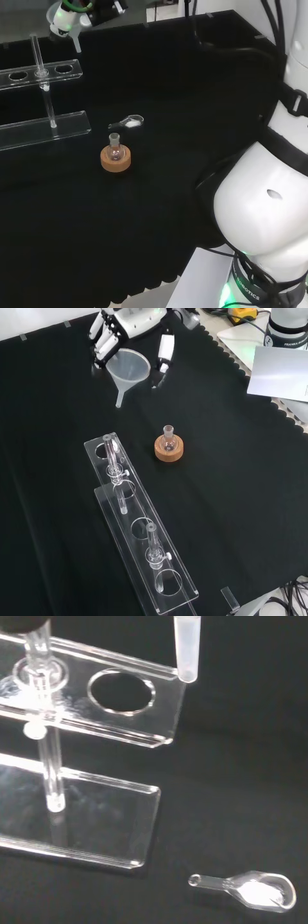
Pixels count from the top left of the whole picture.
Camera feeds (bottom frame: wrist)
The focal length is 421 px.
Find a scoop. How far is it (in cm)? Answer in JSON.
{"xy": [259, 891], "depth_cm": 42.0}
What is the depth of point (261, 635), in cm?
70.2
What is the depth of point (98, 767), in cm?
47.8
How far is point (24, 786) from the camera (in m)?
0.44
